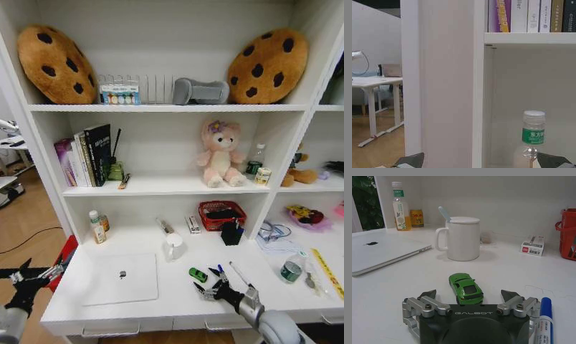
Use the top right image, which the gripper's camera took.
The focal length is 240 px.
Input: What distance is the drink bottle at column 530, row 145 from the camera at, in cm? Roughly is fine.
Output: Relative to the camera, the drink bottle at column 530, row 145 sits at a depth of 44 cm.
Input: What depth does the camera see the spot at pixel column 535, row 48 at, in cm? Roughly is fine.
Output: The spot at pixel column 535, row 48 appears at a camera distance of 57 cm.
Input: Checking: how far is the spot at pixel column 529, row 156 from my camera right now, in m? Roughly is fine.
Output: Along the camera's viewing axis, the spot at pixel column 529, row 156 is 0.43 m out.
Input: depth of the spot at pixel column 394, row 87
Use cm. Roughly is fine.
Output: In camera coordinates, the spot at pixel column 394, row 87 has a depth of 360 cm.
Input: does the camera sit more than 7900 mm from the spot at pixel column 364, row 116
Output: no
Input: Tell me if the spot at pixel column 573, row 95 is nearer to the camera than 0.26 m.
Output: no
